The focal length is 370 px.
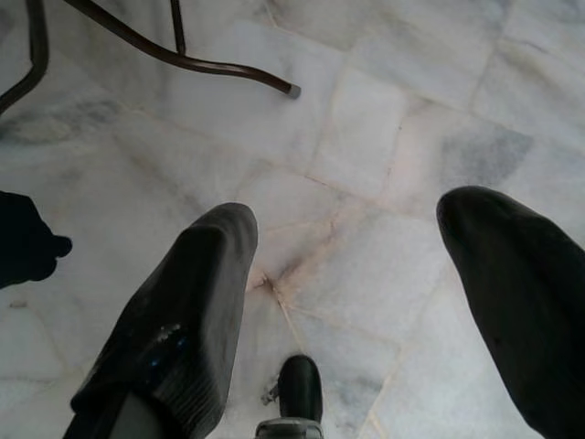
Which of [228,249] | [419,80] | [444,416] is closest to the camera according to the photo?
[228,249]

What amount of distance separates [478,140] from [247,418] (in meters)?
0.678

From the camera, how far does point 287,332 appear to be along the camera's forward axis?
64.6cm

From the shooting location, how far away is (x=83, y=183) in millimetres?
777

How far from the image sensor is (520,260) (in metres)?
0.067

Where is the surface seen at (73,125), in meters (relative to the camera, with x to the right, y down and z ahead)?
(-0.482, -0.200, 0.811)

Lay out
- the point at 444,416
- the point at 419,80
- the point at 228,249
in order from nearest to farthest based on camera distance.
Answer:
the point at 228,249, the point at 444,416, the point at 419,80

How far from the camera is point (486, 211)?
0.083m

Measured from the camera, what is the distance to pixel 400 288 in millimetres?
663

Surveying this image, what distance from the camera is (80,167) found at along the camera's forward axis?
78.7cm

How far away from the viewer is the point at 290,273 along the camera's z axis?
671 mm

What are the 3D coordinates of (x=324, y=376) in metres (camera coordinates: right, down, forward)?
(0.057, 0.273, 0.628)

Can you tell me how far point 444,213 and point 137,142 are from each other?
0.792 metres

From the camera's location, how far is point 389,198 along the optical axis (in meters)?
0.706

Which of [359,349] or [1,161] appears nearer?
[359,349]

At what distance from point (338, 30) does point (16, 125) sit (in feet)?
2.451

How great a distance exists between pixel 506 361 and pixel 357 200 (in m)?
0.641

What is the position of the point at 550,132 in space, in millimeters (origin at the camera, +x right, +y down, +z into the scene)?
(532, -173, 750)

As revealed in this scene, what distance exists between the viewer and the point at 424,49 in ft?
2.631

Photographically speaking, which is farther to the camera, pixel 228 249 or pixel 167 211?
pixel 167 211

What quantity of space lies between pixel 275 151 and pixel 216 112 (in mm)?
159

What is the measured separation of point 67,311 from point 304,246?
1.478 feet
